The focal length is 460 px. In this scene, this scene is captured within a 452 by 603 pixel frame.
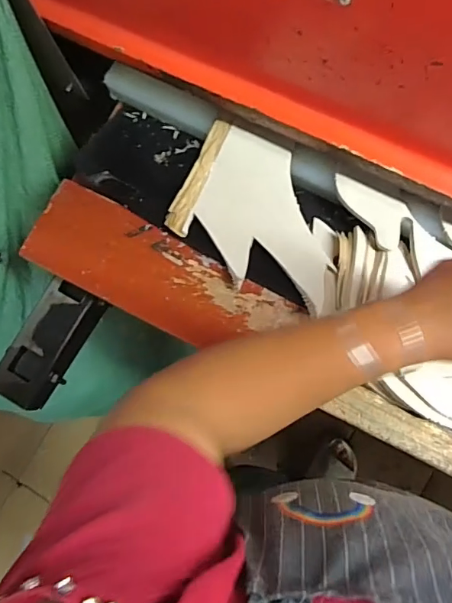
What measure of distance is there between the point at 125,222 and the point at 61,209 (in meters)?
0.08

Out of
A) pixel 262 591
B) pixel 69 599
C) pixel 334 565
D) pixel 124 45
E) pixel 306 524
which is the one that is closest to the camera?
pixel 69 599

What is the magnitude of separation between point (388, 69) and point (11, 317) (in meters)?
0.64

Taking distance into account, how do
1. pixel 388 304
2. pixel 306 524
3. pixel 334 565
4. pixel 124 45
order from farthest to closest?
pixel 124 45 → pixel 388 304 → pixel 306 524 → pixel 334 565

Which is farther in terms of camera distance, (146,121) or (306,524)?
(146,121)

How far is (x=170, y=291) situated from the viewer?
0.54 meters

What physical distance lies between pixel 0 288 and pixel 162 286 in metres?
0.31

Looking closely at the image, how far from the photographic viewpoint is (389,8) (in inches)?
13.26

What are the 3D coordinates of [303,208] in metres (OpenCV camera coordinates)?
(0.095, -0.114, 0.570)

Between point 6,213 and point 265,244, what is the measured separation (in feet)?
1.15

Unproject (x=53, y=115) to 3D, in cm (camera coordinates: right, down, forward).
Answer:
(-22.4, -24.0, 60.5)

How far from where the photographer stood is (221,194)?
1.808ft

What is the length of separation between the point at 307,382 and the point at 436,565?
0.513ft

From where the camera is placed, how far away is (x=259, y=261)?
542mm

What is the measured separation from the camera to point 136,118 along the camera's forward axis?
0.62m

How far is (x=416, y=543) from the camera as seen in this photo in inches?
10.17

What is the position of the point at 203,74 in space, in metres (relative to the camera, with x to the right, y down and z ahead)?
(-0.024, -0.243, 0.501)

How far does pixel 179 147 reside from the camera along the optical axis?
1.980ft

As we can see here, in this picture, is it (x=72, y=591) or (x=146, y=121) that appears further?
(x=146, y=121)

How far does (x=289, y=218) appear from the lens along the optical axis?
21.35 inches

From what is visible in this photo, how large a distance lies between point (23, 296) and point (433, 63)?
0.63 meters

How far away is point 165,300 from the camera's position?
0.54m

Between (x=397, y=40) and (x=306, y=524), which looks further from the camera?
(x=397, y=40)
